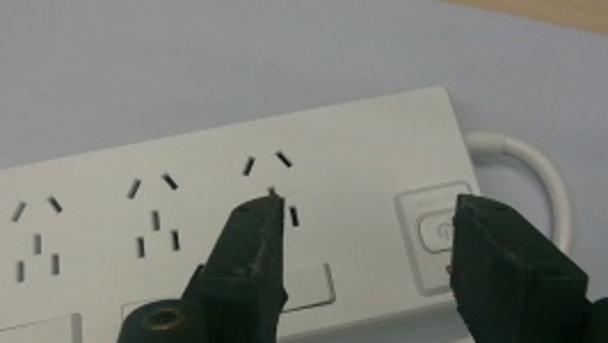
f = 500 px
Q: Is there a power switch in view?
A: Yes.
Q: From the camera's point of view, is the point at <446, 321> more than 3 inches away?
A: Yes.
Q: I'd like the distance from the camera to the strip at <69, 264>. I need it in inches. If something is missing from the image, reply "None".
A: 7.1
